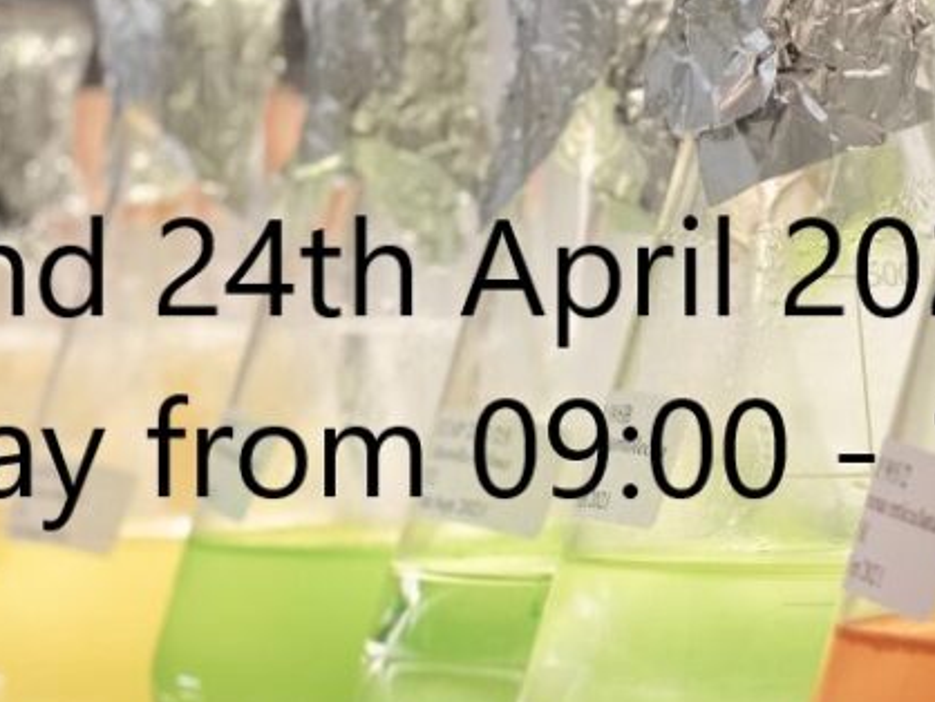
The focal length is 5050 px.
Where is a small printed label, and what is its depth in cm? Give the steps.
Location: (909, 530)
Edges: (891, 611), (927, 452)
Size in the image = √((927 - 891)² + (611 - 452)²) = 163 px
Actual size ≈ 2.4 cm
Distance = focal length × actual size / size in the image = 5050 × 2.4 / 163 = 74.4 cm
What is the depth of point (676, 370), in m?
0.863
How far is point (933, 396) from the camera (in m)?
0.770
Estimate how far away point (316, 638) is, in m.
1.020
